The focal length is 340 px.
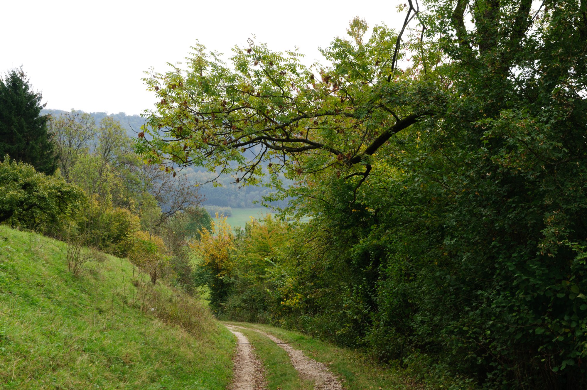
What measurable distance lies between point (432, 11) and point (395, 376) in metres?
8.75

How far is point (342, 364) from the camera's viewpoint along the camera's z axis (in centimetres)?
1062

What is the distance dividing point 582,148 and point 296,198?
9.10 metres

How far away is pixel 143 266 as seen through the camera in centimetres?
1809

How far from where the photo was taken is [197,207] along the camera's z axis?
35406 millimetres

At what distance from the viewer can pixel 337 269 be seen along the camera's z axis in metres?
14.9

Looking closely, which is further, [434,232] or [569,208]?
[434,232]

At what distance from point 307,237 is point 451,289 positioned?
832cm

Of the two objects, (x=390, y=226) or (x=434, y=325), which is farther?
(x=390, y=226)

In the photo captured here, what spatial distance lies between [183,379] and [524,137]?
317 inches

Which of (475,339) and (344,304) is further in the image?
(344,304)

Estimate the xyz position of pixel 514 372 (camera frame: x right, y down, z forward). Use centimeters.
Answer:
(358, 288, 553)

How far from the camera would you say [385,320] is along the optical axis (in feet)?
35.3

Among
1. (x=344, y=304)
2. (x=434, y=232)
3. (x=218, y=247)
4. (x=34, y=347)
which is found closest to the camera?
(x=34, y=347)

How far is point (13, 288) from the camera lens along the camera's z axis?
727 cm

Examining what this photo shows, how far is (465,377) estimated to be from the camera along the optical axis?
22.5ft

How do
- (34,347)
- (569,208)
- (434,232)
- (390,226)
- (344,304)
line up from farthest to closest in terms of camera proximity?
(344,304) > (390,226) > (434,232) > (34,347) > (569,208)

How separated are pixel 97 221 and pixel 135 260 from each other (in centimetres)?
361

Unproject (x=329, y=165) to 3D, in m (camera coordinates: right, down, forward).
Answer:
(0.85, -0.70, 8.05)

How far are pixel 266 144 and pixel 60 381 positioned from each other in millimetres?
6025

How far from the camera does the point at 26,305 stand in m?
6.92

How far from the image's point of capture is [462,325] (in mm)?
6078

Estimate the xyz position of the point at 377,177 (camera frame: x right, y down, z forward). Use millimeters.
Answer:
(2597, -539, 10625)
